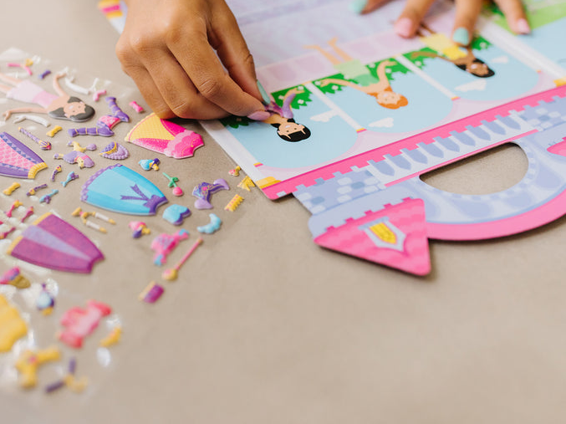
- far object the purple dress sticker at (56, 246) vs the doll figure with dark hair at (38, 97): doll figure with dark hair
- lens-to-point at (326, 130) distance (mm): 429
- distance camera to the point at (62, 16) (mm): 512
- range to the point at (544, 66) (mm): 471
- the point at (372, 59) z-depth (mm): 476
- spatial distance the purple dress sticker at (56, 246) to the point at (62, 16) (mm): 179
